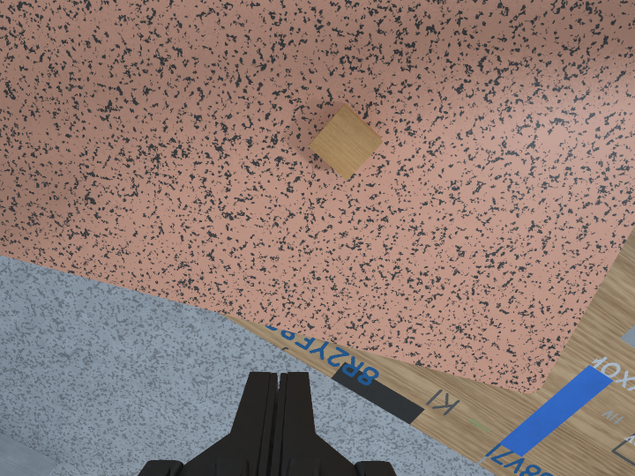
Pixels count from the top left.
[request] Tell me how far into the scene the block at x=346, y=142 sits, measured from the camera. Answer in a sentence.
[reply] By my estimate, the block at x=346, y=142 is 297 millimeters from the camera.
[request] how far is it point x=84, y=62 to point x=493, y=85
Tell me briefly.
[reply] The straight-line distance between point x=84, y=62 and point x=493, y=85 is 324 millimeters.
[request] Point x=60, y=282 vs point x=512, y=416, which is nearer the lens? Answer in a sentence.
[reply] Checking point x=60, y=282 against point x=512, y=416, the one with less depth is point x=512, y=416.
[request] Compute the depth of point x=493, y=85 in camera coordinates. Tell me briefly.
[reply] The photo places point x=493, y=85 at a depth of 311 millimeters.
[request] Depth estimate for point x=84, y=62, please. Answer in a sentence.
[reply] The distance between the camera and point x=84, y=62 comes out to 330 millimeters.
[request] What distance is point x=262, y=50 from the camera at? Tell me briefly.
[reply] Point x=262, y=50 has a depth from the camera of 316 millimeters.
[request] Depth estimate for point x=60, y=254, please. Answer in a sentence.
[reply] Relative to the camera, point x=60, y=254 sits at a depth of 395 millimeters.
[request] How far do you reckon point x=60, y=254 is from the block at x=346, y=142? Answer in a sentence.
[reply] The segment joining point x=60, y=254 and the block at x=346, y=142 has a length of 300 millimeters.
